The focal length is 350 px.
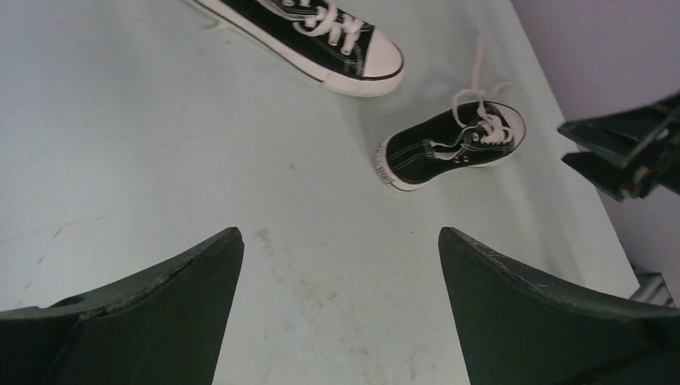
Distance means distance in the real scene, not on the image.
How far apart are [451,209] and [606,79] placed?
0.461 metres

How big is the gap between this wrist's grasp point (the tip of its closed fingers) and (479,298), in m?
0.065

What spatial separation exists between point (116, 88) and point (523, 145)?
0.529m

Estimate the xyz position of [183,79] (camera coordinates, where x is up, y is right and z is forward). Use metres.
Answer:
(0.098, -0.137, 0.295)

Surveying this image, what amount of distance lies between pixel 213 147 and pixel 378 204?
6.65 inches

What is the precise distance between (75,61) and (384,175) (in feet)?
0.917

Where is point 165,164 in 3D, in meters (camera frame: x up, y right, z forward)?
(0.023, -0.138, 0.268)

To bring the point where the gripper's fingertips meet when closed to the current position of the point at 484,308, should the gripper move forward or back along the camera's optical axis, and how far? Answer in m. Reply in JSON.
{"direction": "back", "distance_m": 0.049}

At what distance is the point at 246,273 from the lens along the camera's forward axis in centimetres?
27.5

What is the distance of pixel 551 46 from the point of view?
26.41 inches

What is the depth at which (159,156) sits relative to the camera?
268 millimetres

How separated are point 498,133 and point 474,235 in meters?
0.125

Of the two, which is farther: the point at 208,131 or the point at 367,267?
the point at 367,267

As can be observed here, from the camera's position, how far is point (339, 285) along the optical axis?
12.28 inches

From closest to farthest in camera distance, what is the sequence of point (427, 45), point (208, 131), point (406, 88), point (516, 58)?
point (208, 131) < point (406, 88) < point (427, 45) < point (516, 58)

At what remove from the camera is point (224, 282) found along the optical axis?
12.8cm

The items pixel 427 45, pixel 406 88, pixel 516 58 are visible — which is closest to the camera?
pixel 406 88

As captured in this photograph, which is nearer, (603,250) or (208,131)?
(208,131)

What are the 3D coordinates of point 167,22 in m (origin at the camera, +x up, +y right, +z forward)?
(0.152, -0.155, 0.303)

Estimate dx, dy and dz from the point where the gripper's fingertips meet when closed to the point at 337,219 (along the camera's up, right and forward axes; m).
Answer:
(-0.007, -0.002, 0.181)

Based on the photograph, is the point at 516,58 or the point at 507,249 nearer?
the point at 507,249

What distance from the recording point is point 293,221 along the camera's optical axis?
30.8 centimetres

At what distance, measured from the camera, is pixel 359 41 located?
36.1cm

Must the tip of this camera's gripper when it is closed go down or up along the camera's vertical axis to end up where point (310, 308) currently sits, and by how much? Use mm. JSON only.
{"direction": "down", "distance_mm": 80}

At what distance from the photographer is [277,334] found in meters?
0.273

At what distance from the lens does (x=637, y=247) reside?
640 mm

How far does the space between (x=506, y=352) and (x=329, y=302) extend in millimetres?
228
